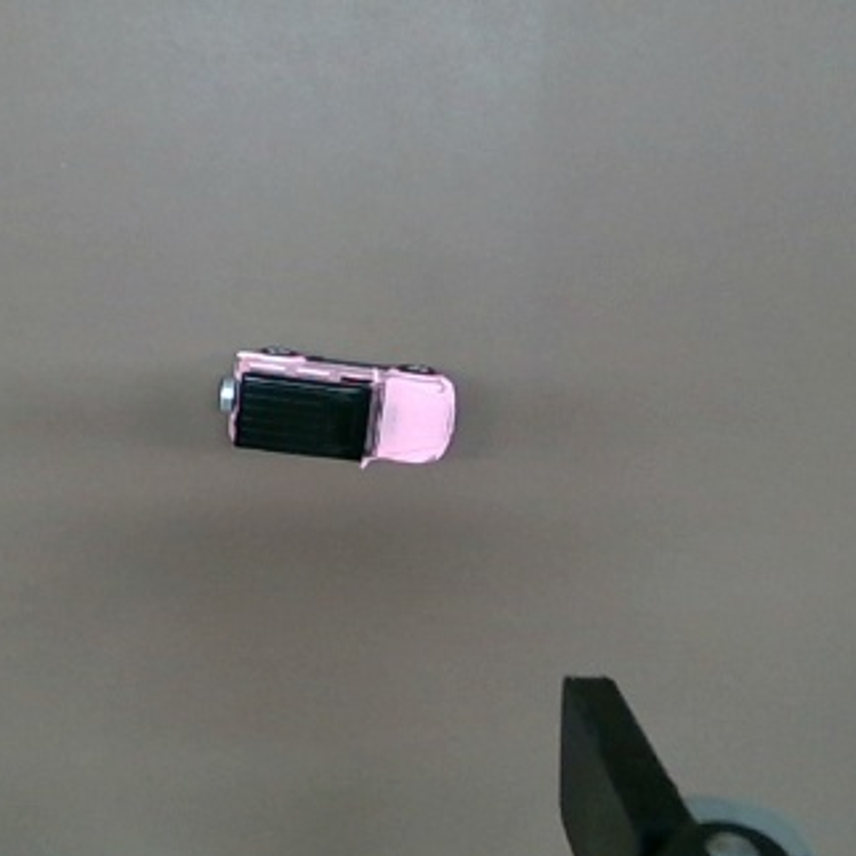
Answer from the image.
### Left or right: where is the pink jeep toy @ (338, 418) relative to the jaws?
Right

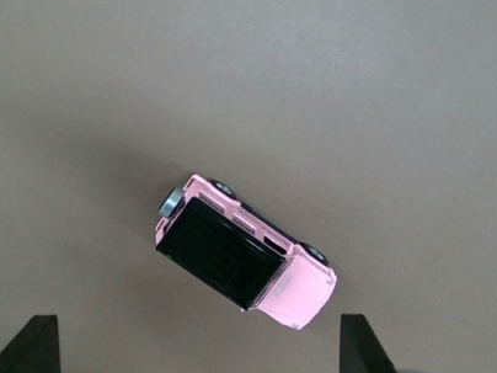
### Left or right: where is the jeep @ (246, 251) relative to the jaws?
Right

